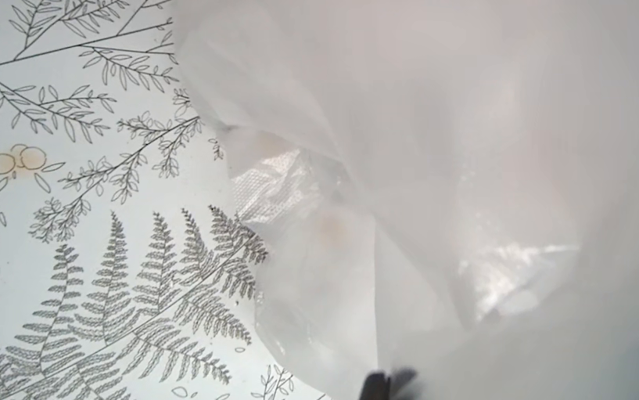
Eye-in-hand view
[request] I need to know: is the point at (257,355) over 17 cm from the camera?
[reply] yep
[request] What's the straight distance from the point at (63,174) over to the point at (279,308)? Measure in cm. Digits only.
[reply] 12.0
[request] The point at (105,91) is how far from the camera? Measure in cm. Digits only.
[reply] 24.9
